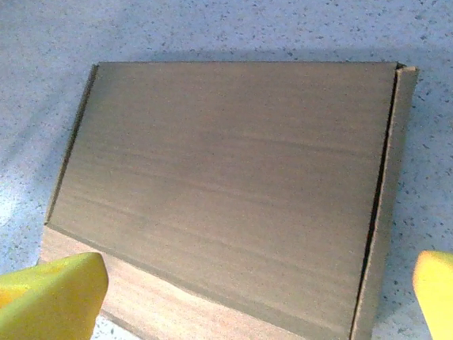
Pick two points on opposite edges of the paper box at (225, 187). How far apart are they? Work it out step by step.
Real size ≈ 16.0 cm
Edges: (207, 297), (246, 62)
Size in the image = sqrt((246 - 207)^2 + (297 - 62)^2) = 238 px
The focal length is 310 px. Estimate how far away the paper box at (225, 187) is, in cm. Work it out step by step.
Distance from the camera = focal length * real size / size in the image = 310 * 16.0 / 238 = 20.8 cm
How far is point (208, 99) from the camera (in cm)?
22.9
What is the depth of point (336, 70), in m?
0.192
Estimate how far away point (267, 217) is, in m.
0.190
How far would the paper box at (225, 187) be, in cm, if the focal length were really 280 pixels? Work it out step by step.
Distance from the camera = focal length * real size / size in the image = 280 * 16.0 / 238 = 18.8 cm
